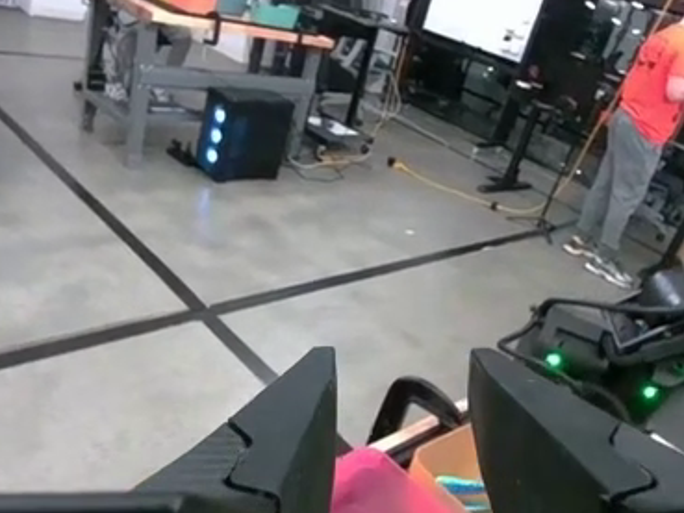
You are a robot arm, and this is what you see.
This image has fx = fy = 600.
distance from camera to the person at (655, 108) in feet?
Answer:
10.8 feet
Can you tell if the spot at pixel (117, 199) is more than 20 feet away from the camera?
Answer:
No
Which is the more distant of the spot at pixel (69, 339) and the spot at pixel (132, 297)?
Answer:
The spot at pixel (132, 297)
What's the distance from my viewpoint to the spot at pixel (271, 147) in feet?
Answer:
11.6 feet
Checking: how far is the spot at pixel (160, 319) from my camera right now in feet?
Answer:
7.2 feet
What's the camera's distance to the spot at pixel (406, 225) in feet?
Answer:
11.9 feet
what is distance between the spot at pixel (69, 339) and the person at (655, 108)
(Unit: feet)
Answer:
10.3 feet
